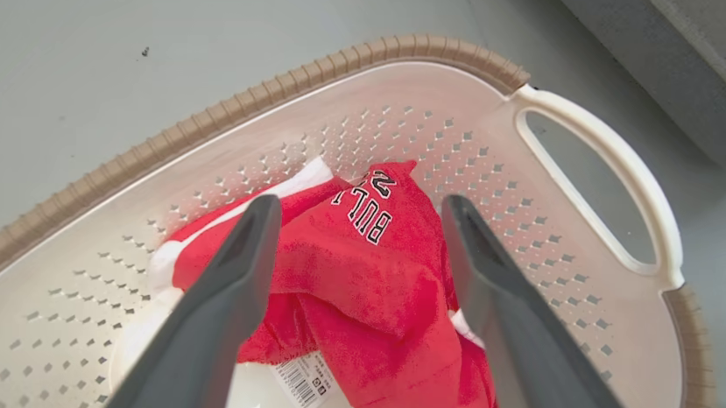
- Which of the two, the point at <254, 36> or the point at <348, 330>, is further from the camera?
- The point at <254, 36> is farther.
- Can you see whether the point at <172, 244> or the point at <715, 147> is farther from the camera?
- Looks like the point at <715, 147>.
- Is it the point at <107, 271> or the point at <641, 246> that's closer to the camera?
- The point at <107, 271>.
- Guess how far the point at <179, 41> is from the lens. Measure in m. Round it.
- I'd say 0.36 m.
